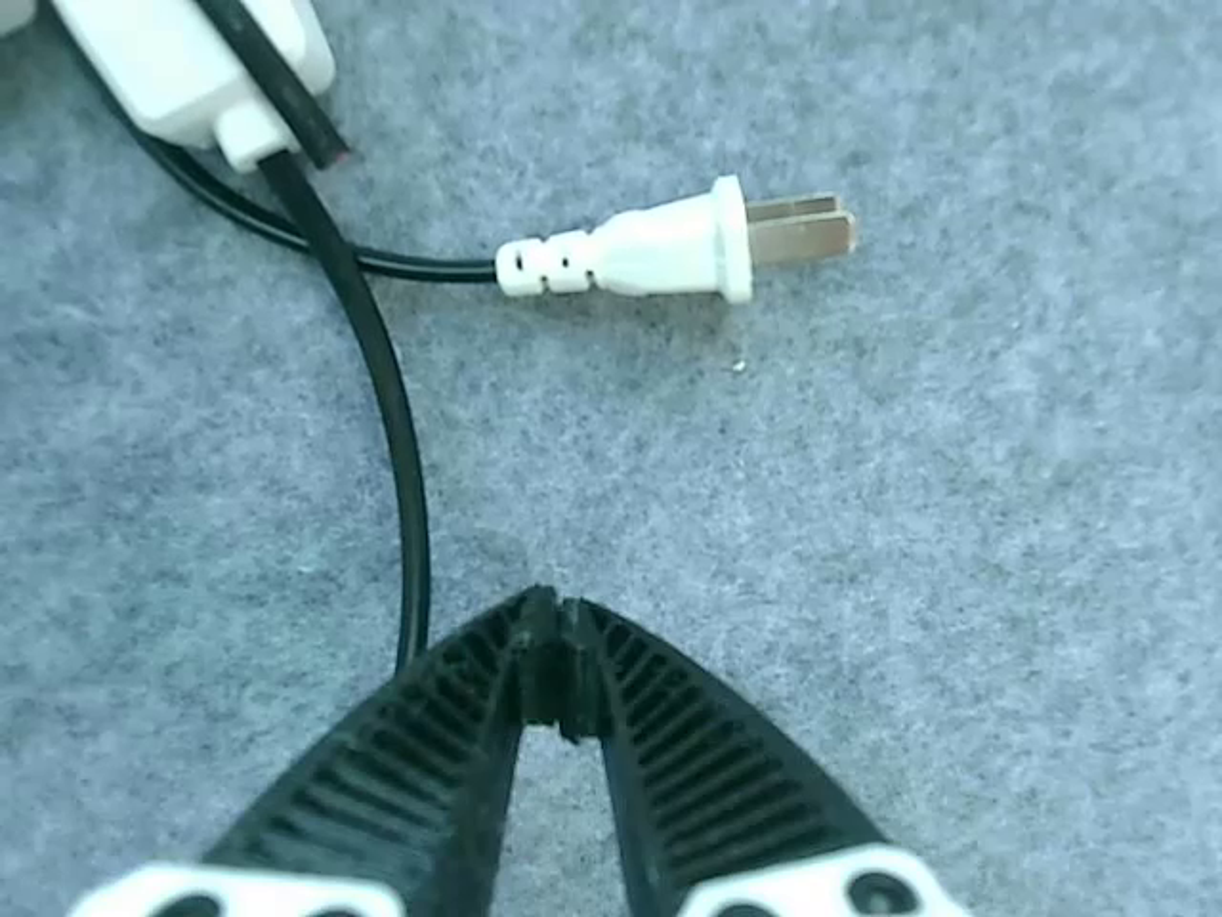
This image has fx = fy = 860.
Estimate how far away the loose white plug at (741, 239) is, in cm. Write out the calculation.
Actual span ≈ 4.7 cm
Edges: (553, 235), (854, 243)
Span in pixels = √((854 − 553)² + (243 − 235)²) = 301 px
Distance = focal length × actual span ÷ span in pixels = 860 × 4.7 ÷ 301 = 13.4 cm
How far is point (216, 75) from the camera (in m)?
0.125
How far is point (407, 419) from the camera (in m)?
0.141
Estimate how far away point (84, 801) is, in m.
0.158
